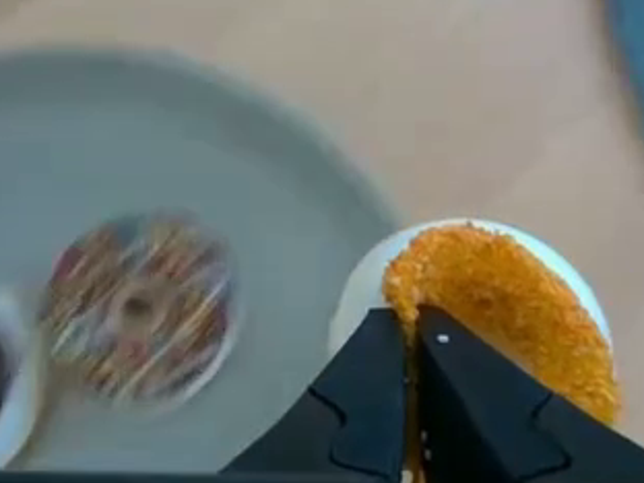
Which has the lower depth value, the orange-iced donut at (502, 308) or the spot at pixel (69, 131)?
A) the orange-iced donut at (502, 308)
B) the spot at pixel (69, 131)
Answer:
A
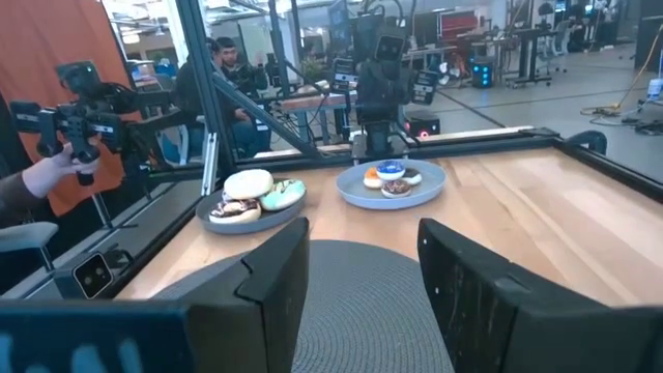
Which has the lower depth value, the spot at pixel (500, 218) or the spot at pixel (151, 24)?
A) the spot at pixel (500, 218)
B) the spot at pixel (151, 24)
Answer:
A
